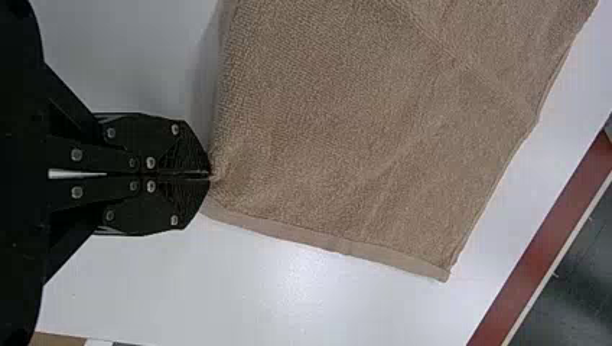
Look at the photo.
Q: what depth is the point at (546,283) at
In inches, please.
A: 93.4 in.
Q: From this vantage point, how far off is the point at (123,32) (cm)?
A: 19.7 cm.
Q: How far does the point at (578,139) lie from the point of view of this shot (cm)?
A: 41.3 cm.
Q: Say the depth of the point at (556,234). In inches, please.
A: 86.7 in.
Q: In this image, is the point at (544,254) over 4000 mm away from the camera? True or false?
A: False.
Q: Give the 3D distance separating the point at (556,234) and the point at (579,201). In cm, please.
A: 29.2 cm.
